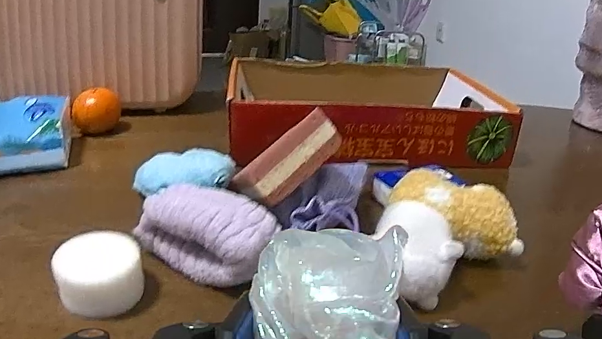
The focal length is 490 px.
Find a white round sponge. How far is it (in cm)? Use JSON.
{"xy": [97, 270], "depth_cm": 26.8}
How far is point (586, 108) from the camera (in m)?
0.747
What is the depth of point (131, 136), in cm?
56.0
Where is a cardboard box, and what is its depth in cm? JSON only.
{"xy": [392, 115], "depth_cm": 49.0}
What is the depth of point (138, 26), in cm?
57.2
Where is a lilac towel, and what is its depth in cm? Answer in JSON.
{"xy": [213, 235], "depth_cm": 29.4}
